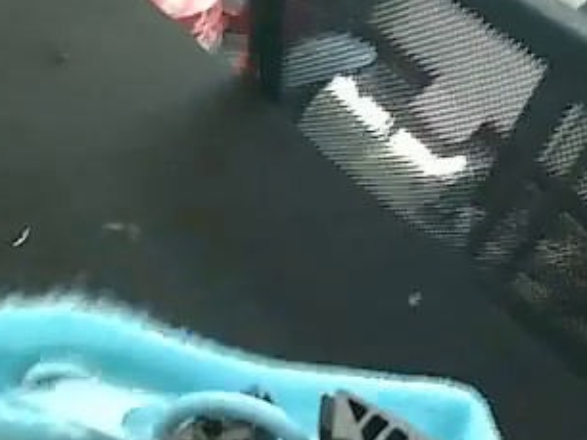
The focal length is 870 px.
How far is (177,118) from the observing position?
600 mm

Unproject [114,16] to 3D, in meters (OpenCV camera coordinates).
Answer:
(-0.134, -0.153, 0.681)

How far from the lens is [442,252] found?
56.8 cm

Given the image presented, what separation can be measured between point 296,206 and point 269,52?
159 mm

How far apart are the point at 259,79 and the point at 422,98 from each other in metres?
0.148

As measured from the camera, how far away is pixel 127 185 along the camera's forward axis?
528mm

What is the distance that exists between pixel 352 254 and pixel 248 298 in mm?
87

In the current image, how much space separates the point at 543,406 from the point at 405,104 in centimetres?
23.2

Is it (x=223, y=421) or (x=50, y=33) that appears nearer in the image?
(x=223, y=421)

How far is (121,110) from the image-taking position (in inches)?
23.12

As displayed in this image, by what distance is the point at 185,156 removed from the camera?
0.567m

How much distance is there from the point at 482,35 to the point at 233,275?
212 millimetres

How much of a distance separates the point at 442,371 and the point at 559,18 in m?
0.209

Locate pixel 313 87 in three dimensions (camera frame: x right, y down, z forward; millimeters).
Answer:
(15, -99, 654)

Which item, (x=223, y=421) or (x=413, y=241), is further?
(x=413, y=241)

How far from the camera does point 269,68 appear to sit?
2.211 feet

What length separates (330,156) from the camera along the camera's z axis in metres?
0.624

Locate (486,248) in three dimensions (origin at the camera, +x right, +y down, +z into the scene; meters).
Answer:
(0.137, 0.020, 0.607)

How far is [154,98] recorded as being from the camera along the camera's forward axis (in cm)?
61.0

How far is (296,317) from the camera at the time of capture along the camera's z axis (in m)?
0.481
